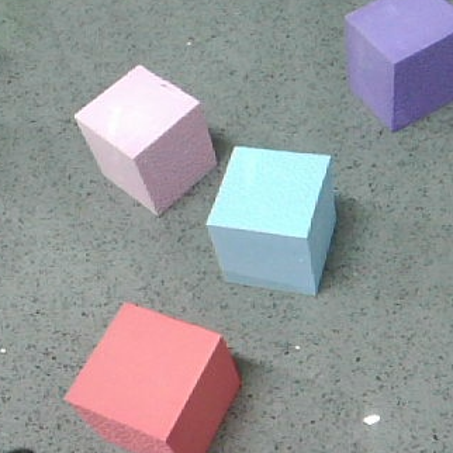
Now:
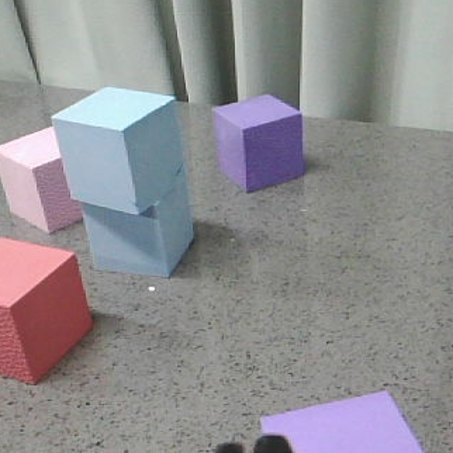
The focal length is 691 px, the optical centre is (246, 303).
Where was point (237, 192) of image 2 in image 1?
[378, 130]
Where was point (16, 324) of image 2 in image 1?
[172, 448]
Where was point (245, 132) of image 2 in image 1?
[397, 67]
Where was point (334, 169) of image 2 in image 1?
out of view
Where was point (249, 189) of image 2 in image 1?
[395, 127]
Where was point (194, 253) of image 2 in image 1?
[341, 251]
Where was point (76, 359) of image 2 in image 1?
[232, 437]
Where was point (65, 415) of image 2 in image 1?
out of view
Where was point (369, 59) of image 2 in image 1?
out of view
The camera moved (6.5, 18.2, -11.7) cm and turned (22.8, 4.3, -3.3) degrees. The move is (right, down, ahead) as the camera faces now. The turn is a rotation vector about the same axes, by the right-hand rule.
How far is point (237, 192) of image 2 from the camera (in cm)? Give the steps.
In image 1: (378, 130)
Lens distortion: small
Corrected for the turn = (378, 130) rotated by (-22.8, -4.3, 3.3) degrees = (324, 416)
Parallax in y = 416 - 192 = 224 px
Pixels from centre = 416 - 303 = 113 px
Depth = (focal length · move down - pixels from centre · move ahead) / parallax = (691 · 18.2 - 113 · (-11.7)) / 224 = (12576.2 - (-1322.1)) / 224 = 13898.3 / 224 = 62.0 cm
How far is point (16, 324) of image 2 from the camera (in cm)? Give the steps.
In image 1: (172, 448)
Lens distortion: small
Corrected for the turn = (172, 448) rotated by (-22.8, -4.3, 3.3) degrees = (80, 777)
Parallax in y = 777 - 324 = 453 px
Pixels from centre = 777 - 303 = 474 px
Depth = (focal length · move down - pixels from centre · move ahead) / parallax = (691 · 18.2 - 474 · (-11.7)) / 453 = (12576.2 - (-5545.8)) / 453 = 18122 / 453 = 40.0 cm
